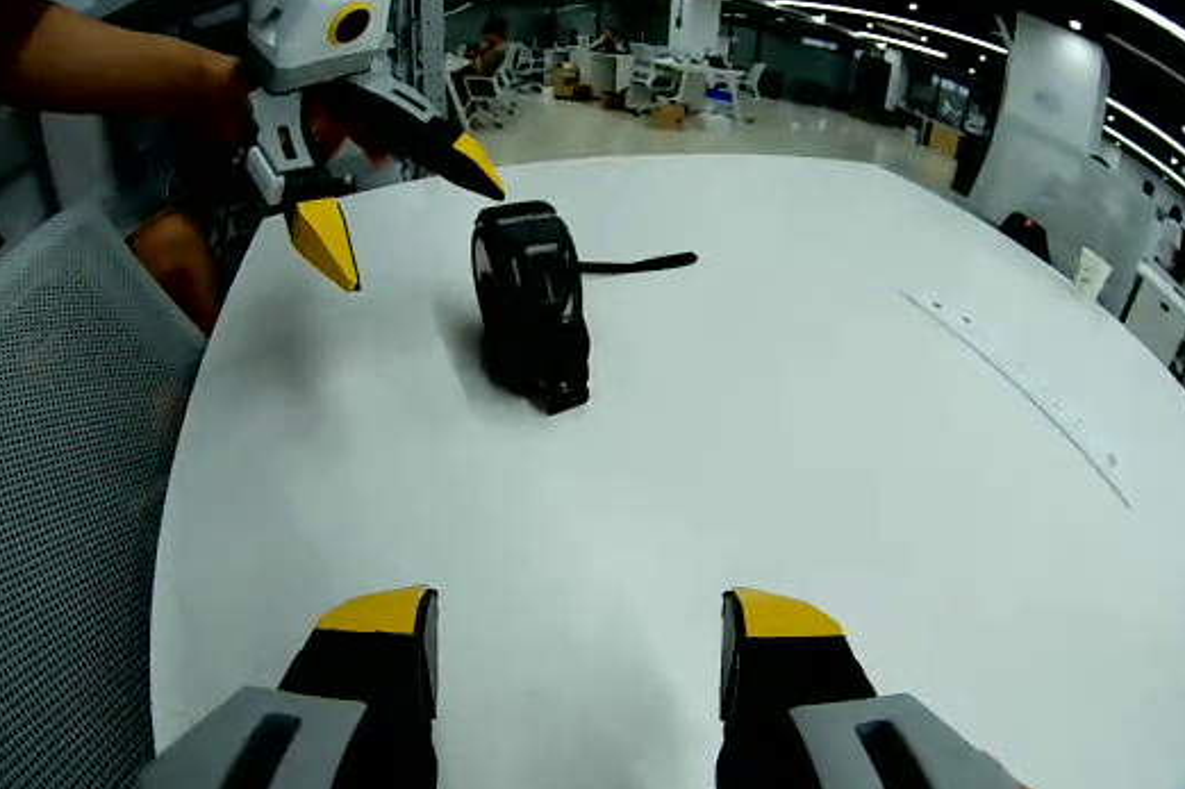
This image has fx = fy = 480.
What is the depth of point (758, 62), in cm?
463.9
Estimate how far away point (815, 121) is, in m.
4.235
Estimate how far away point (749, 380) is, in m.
0.272
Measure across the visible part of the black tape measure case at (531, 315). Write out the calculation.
Physical size ≈ 10.9 cm
Opposite edges: (518, 203), (543, 408)
Size in the image = √((543 − 518)² + (408 − 203)²) = 207 px
